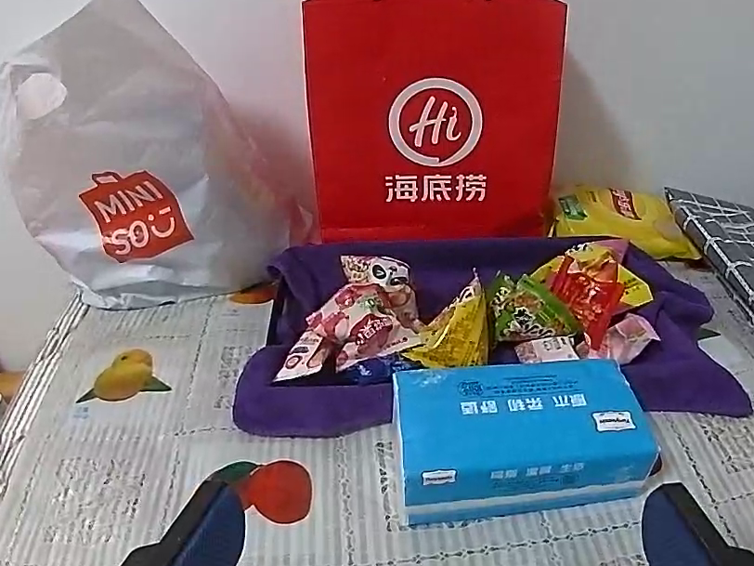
### In a per-half count of items, which half's total, right or left, does the blue tissue pack add to?
right

### Which way should the blue tissue pack slide to reach the farther side edge of the photo, left or right?
left

